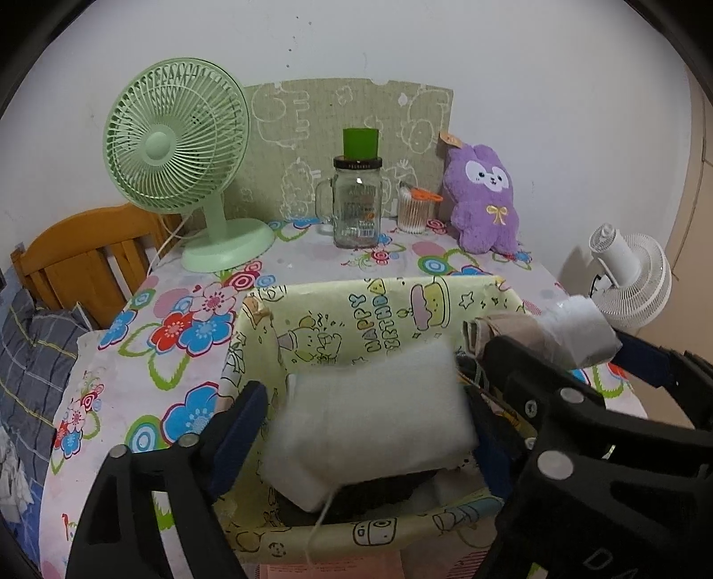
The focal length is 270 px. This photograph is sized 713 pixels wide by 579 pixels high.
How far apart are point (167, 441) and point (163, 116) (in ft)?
1.090

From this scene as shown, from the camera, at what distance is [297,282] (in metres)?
0.354

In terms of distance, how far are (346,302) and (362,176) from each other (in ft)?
0.813

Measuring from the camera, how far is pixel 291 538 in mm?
69

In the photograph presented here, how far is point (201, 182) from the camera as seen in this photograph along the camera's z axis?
0.884ft

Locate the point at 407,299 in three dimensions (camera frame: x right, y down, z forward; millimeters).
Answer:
(35, -9, 193)

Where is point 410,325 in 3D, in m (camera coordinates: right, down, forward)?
(0.039, 0.011, 0.206)

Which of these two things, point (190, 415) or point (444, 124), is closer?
point (190, 415)

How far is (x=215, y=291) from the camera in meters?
0.337

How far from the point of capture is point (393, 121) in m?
0.411

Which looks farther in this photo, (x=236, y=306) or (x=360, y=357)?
(x=236, y=306)

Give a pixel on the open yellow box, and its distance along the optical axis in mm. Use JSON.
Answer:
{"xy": [338, 311], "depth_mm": 189}

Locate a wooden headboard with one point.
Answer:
(89, 254)

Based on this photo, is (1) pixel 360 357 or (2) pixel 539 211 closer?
(1) pixel 360 357

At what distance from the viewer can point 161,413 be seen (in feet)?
0.641

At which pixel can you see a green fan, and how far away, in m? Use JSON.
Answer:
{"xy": [178, 151], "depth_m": 0.221}

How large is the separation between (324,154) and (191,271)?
0.312m

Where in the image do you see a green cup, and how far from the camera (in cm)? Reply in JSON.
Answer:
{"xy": [360, 140], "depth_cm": 32.5}

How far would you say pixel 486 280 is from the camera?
0.195 metres

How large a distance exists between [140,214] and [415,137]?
1.912ft

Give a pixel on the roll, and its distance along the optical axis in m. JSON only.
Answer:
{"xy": [548, 329], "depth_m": 0.102}

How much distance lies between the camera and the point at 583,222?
54.4 cm

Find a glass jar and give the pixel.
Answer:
[356, 205]
